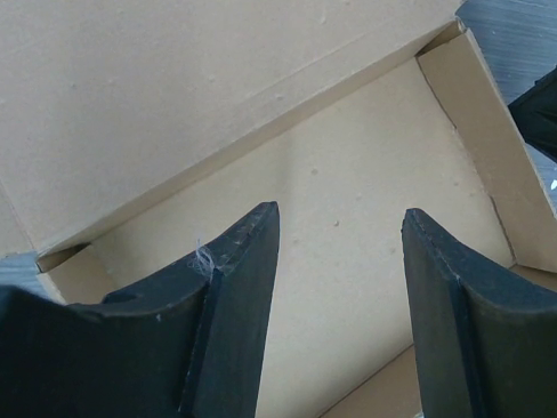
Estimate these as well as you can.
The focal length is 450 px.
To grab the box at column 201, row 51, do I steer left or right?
For the box at column 201, row 51, it's left.
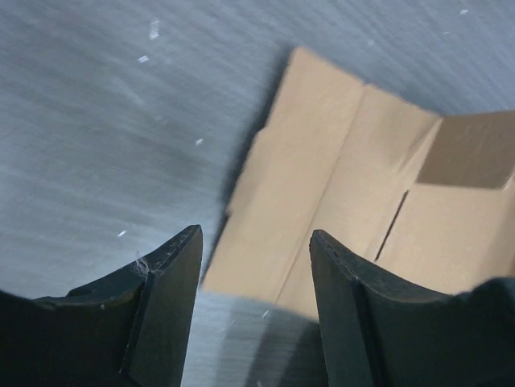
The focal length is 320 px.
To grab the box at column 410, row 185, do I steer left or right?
For the box at column 410, row 185, it's right.
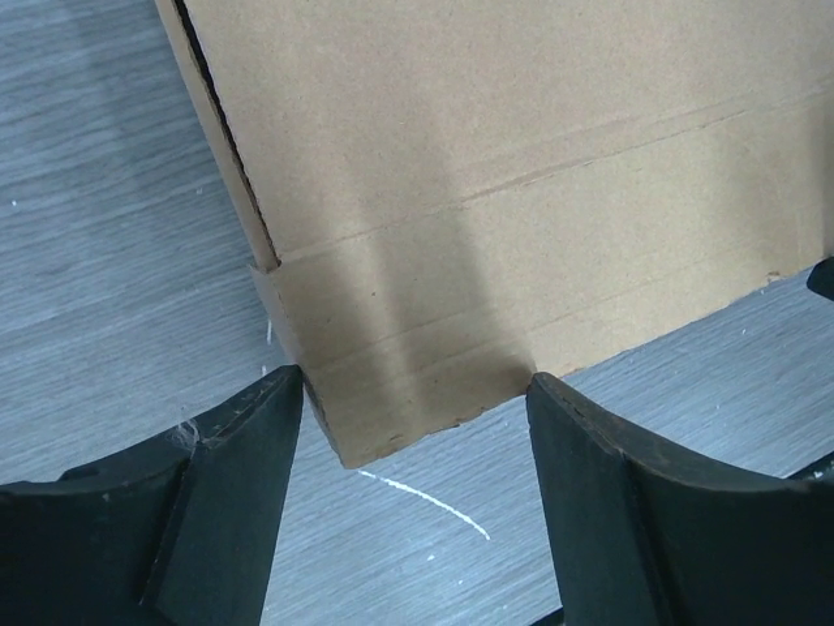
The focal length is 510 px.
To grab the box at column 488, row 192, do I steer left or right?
For the box at column 488, row 192, it's right.
